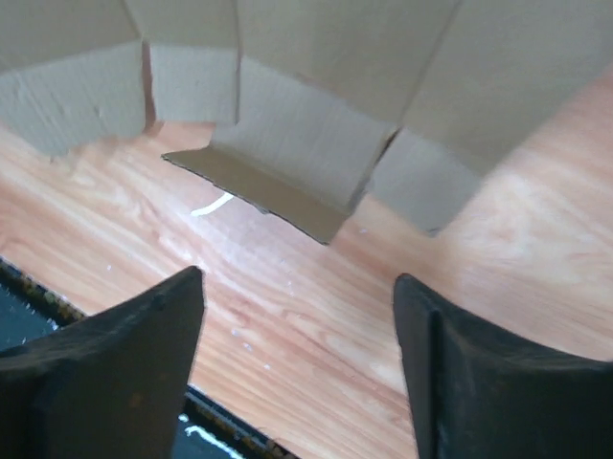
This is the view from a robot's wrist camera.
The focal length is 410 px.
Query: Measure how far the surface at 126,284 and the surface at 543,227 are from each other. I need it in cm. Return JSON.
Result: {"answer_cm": 24.0}
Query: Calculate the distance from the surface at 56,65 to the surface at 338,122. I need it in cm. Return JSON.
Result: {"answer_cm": 14.2}
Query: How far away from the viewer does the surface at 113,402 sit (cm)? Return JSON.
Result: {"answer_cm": 8.5}
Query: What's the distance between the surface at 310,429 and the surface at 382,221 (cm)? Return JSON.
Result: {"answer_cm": 12.9}
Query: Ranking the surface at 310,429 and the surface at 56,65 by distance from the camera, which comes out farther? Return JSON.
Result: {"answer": "surface at 310,429"}
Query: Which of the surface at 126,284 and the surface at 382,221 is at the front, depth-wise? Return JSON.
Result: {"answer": "surface at 382,221"}
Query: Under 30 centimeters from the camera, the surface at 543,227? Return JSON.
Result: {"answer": true}
